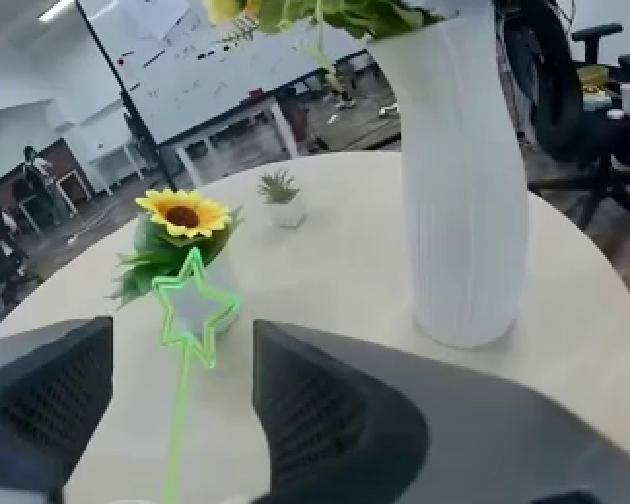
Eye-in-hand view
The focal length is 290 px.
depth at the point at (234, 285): 12.9 inches.
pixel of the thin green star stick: (193, 320)
